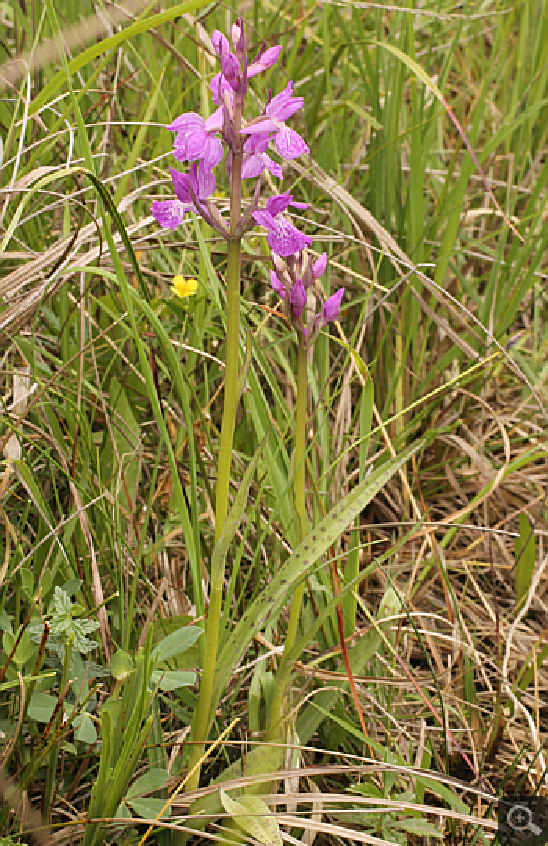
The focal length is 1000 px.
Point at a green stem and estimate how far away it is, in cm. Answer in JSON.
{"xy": [223, 474], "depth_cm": 31.3}
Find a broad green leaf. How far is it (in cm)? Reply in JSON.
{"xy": [302, 563], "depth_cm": 32.8}
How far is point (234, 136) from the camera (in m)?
0.298
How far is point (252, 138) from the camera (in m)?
0.305
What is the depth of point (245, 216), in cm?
30.1
